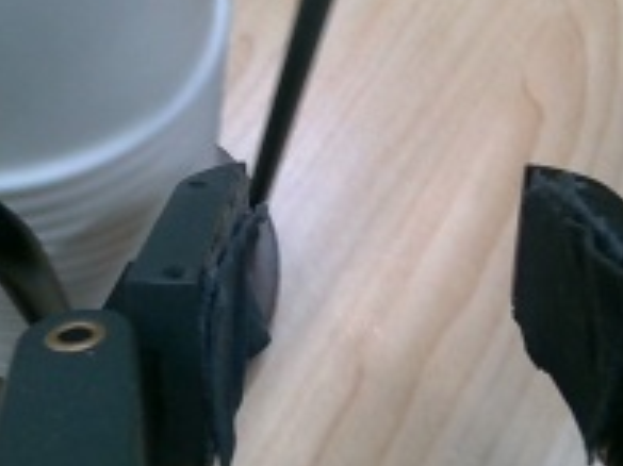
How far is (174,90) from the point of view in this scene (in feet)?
0.345

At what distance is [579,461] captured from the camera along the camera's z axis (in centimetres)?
20.1

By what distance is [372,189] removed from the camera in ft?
0.760

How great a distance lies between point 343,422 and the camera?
7.66 inches

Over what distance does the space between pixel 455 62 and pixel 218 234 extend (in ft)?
0.668

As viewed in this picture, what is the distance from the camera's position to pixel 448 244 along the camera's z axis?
227 mm

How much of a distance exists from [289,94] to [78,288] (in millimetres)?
60

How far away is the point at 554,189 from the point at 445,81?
0.558 feet

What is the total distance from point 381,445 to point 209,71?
0.406ft

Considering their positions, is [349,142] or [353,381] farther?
[349,142]

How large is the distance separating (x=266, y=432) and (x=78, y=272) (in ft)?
0.325

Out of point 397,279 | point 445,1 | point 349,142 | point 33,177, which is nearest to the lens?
point 33,177

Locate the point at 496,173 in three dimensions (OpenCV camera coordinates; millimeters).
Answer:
(65, -21, 244)

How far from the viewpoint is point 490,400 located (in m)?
0.205

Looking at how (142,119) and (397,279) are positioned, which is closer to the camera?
(142,119)

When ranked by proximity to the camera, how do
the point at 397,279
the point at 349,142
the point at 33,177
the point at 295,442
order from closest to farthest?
the point at 33,177, the point at 295,442, the point at 397,279, the point at 349,142

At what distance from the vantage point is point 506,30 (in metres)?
0.279

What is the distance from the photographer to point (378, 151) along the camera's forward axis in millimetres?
240

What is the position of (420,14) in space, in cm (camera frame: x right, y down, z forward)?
(4.4, -8.8, 27.5)

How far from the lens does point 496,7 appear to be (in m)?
0.284

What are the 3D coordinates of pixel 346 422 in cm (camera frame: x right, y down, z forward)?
(1.0, 5.3, 19.5)

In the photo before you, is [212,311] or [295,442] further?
[295,442]

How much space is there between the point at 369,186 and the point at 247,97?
53 millimetres
